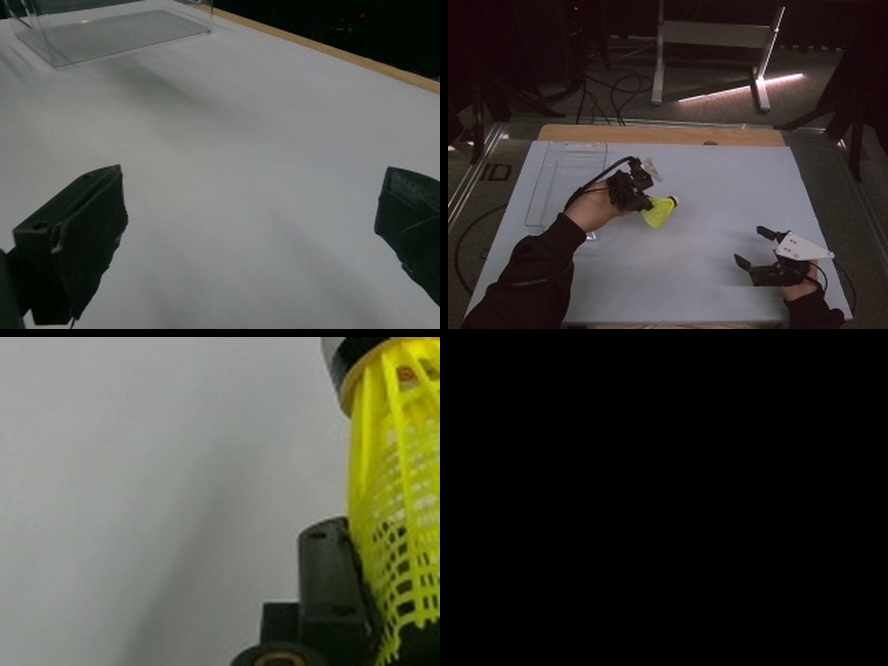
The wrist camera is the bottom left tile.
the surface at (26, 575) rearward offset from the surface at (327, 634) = 169 millimetres
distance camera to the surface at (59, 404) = 265 millimetres
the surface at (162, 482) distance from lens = 250 millimetres
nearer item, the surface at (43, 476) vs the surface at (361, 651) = the surface at (361, 651)
